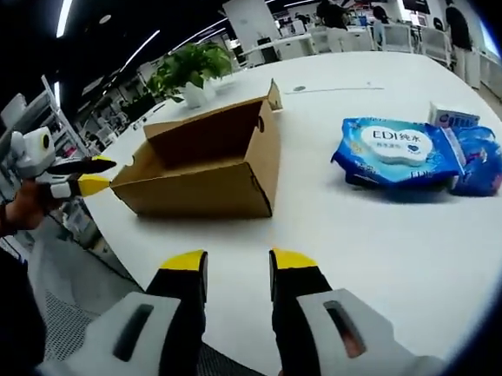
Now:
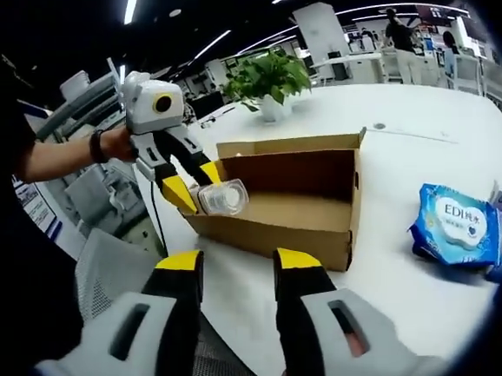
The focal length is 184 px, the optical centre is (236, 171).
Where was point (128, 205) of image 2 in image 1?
[82, 227]
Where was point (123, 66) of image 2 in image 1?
[57, 83]
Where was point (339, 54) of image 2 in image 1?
[268, 39]
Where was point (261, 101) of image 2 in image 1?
[184, 89]
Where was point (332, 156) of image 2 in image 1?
[240, 113]
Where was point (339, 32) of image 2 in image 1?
[268, 19]
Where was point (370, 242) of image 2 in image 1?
[297, 184]
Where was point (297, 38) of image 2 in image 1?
[227, 30]
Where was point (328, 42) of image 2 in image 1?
[257, 28]
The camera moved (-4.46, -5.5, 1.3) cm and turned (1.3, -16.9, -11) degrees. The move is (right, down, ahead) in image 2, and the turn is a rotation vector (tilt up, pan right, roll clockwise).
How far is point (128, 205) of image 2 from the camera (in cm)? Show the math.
Same point in image 1: (82, 227)
Lens distortion: too large to triangulate
Estimated depth ≈ 207.3 cm
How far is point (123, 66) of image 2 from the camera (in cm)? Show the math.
Same point in image 1: (57, 83)
Lens distortion: too large to triangulate
Estimated depth ≈ 332.2 cm
